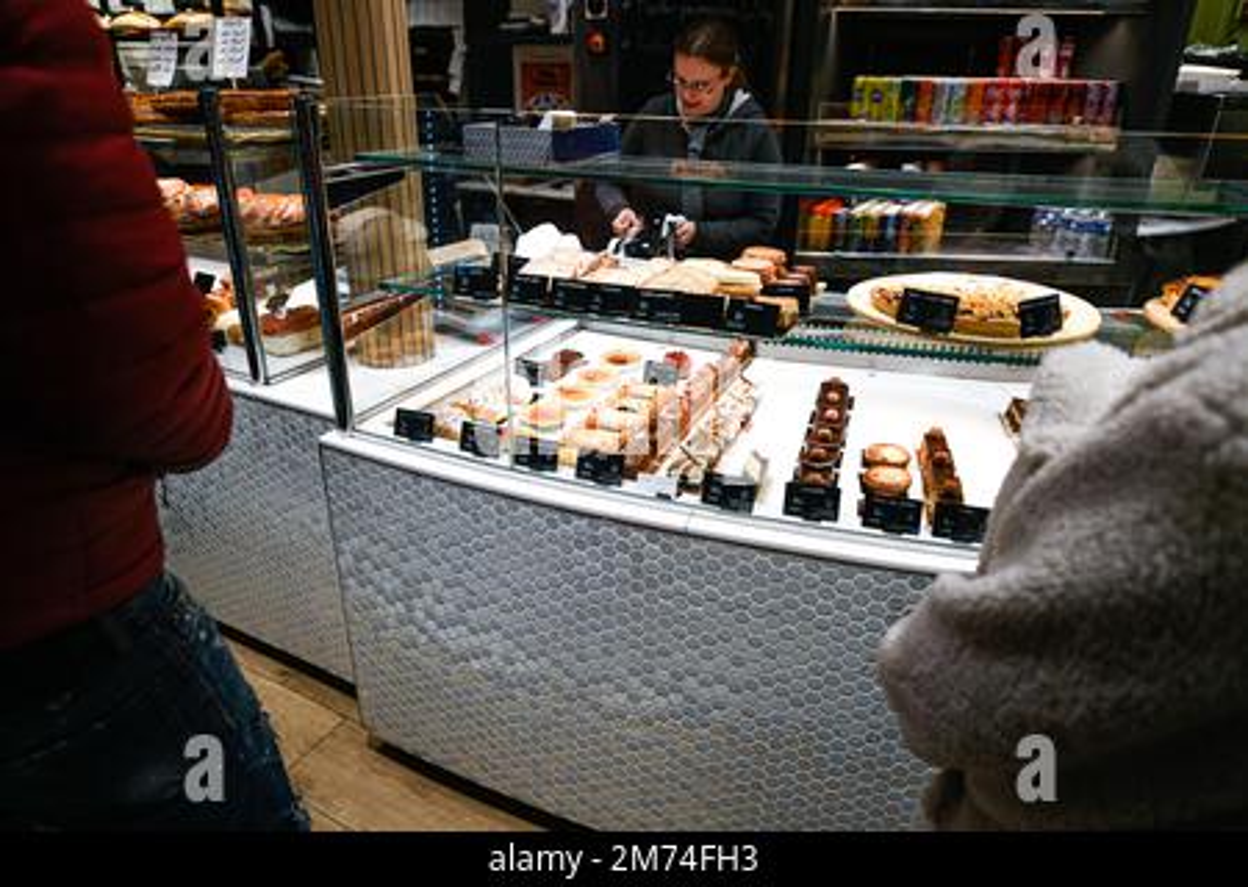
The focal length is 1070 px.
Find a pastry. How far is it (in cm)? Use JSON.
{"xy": [972, 295], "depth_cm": 157.7}
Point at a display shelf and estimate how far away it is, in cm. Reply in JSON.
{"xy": [966, 137], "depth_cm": 302.7}
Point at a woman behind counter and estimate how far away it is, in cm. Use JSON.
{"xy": [700, 137], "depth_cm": 241.4}
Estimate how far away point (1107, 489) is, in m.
0.79
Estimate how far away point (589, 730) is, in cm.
172.9
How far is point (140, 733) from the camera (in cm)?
115.0
